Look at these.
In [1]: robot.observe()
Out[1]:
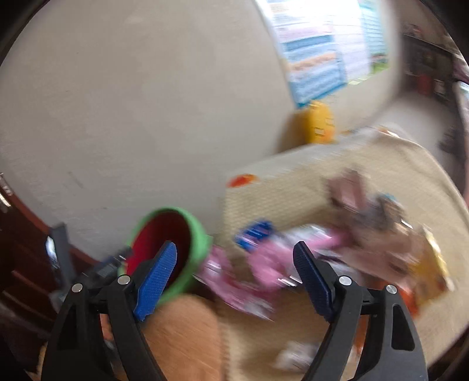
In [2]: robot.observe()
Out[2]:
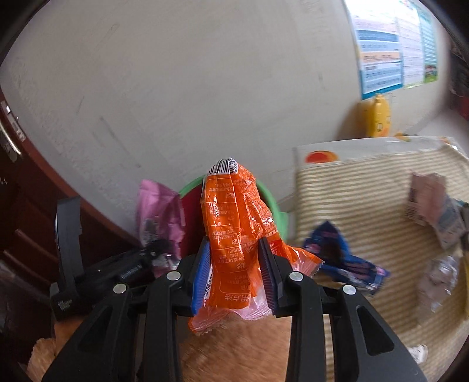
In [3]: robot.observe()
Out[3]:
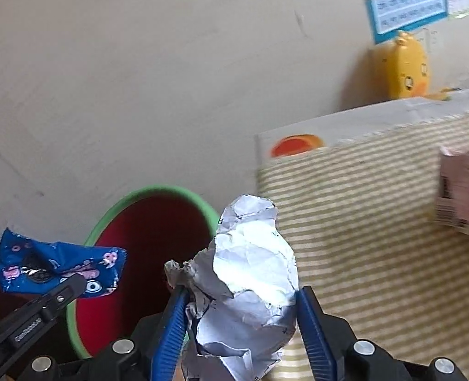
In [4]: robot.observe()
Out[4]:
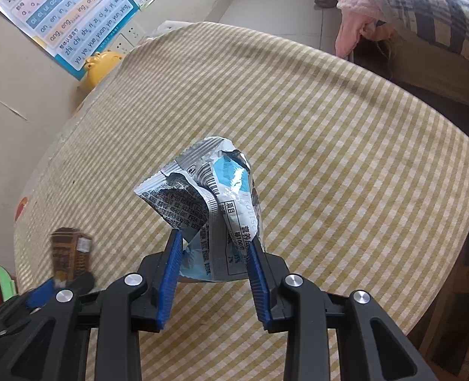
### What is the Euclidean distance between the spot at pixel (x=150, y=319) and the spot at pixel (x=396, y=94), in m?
0.236m.

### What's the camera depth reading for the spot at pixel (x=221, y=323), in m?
0.147m.

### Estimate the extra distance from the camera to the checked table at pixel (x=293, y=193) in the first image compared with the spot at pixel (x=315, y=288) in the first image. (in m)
0.266m.

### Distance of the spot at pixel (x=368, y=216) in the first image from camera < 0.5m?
Yep.

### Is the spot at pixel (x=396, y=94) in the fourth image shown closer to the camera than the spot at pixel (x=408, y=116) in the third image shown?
Yep.

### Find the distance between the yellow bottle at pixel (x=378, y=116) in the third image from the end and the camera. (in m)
0.456m.

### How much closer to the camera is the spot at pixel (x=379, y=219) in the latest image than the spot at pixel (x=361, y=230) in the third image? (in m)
0.123m.

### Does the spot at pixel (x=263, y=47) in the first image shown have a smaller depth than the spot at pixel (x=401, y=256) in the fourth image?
Nope.

